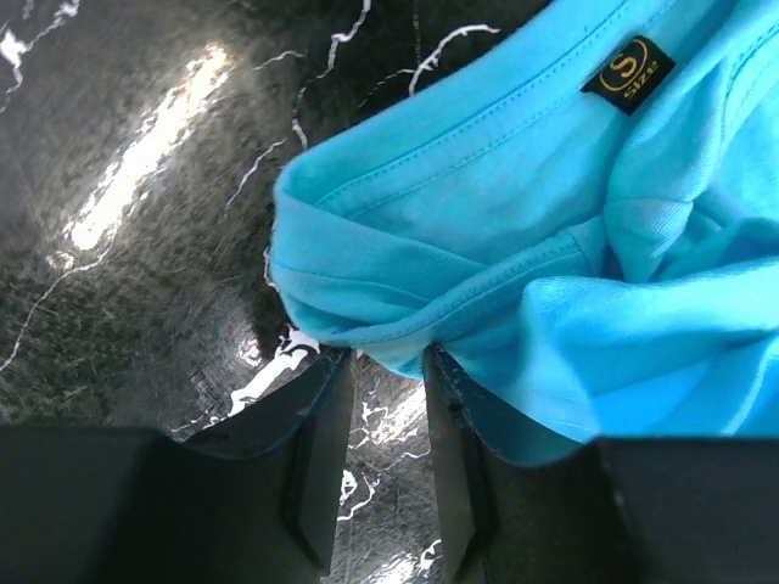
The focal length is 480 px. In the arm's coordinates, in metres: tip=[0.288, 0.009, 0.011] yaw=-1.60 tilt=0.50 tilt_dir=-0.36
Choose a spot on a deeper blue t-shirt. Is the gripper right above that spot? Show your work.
Deeper blue t-shirt: pixel (582, 248)
Where the gripper would land: (385, 357)
Error right in the image ≈ 0.055 m
Error up in the image ≈ 0.037 m
Image right, in the arm's axes = (cos(yaw), sin(yaw)) = (cos(-1.60), sin(-1.60)) = (-0.029, -1.000)
Image up, in the arm's axes = (-sin(yaw), cos(yaw)) = (1.000, -0.029)
Move = error right · image right + error up · image up = 0.055 · (-0.029, -1.000) + 0.037 · (1.000, -0.029) = (0.035, -0.056) m
New position = tip + move = (0.288, 0.009) + (0.035, -0.056) = (0.323, -0.047) m
Distance to move = √(0.035² + (-0.056)²) = 0.066 m
Lined up (within 0.02 m)? 0.066 ≥ 0.02, so no
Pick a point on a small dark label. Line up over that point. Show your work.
Small dark label: pixel (634, 73)
Where the gripper would land: (385, 357)
Error right in the image ≈ 0.064 m
Error up in the image ≈ 0.083 m
Image right, in the arm's axes = (cos(yaw), sin(yaw)) = (cos(-1.60), sin(-1.60)) = (-0.029, -1.000)
Image up, in the arm's axes = (-sin(yaw), cos(yaw)) = (1.000, -0.029)
Move = error right · image right + error up · image up = 0.064 · (-0.029, -1.000) + 0.083 · (1.000, -0.029) = (0.081, -0.066) m
New position = tip + move = (0.288, 0.009) + (0.081, -0.066) = (0.369, -0.057) m
Distance to move = √(0.081² + (-0.066)²) = 0.104 m
Lined up before the move (within 0.02 m)? 0.104 ≥ 0.02, so no
